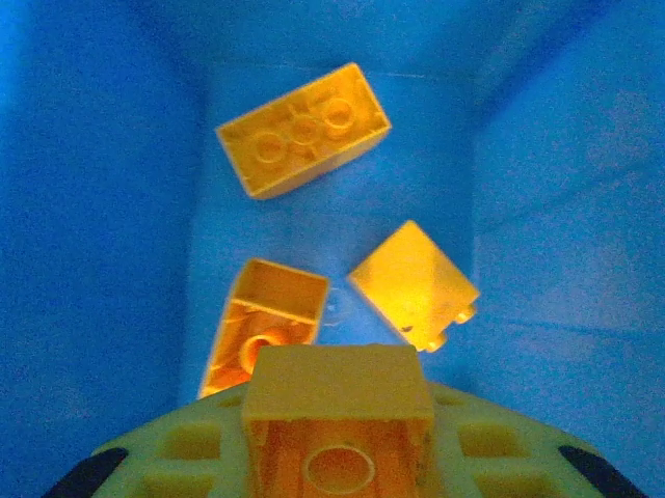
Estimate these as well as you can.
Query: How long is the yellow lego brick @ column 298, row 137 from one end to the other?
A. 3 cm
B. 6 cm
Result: B. 6 cm
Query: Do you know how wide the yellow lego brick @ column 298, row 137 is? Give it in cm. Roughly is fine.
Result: 3 cm
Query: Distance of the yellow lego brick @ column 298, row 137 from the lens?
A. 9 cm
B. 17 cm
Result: B. 17 cm
